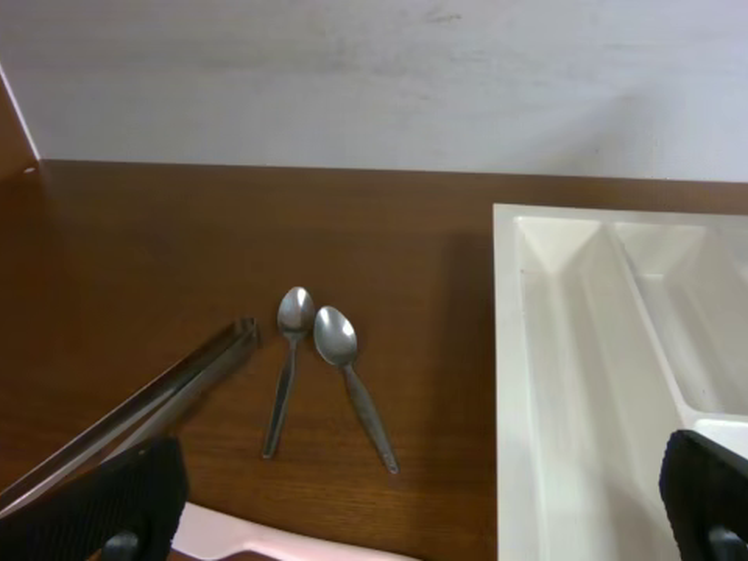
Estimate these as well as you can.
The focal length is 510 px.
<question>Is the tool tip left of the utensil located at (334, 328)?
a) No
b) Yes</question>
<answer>a</answer>
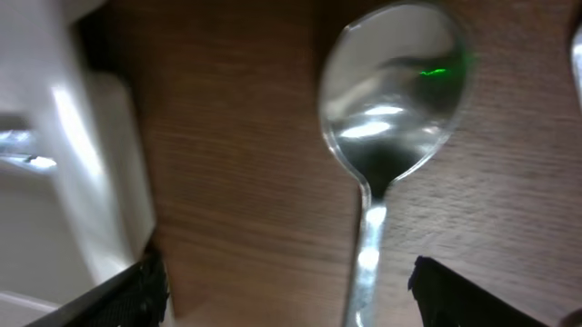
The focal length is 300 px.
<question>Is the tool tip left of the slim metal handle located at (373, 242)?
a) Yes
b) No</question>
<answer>a</answer>
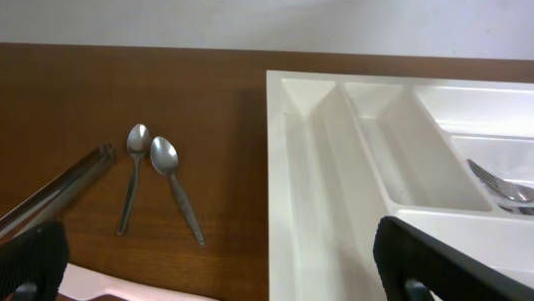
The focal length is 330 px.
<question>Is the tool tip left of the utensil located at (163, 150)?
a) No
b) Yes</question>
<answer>a</answer>
